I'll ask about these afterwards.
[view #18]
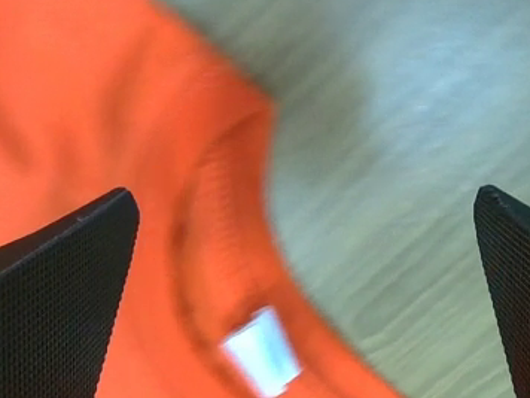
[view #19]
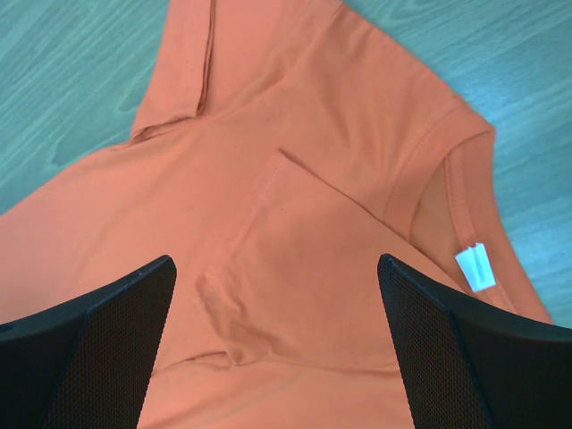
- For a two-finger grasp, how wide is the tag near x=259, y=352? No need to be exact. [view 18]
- 2cm.
